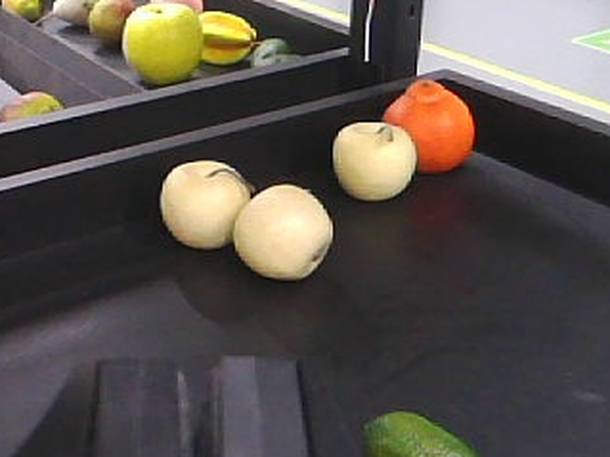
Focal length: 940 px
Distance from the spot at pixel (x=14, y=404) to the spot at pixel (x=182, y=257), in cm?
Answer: 23.7 cm
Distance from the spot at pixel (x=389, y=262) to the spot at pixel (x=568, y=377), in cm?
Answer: 19.6 cm
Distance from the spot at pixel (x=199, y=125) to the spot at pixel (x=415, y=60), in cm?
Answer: 26.6 cm
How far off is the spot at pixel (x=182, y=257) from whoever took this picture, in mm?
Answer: 855 mm
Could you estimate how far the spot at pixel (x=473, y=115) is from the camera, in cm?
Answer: 108.3 cm
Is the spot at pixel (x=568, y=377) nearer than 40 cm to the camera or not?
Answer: no
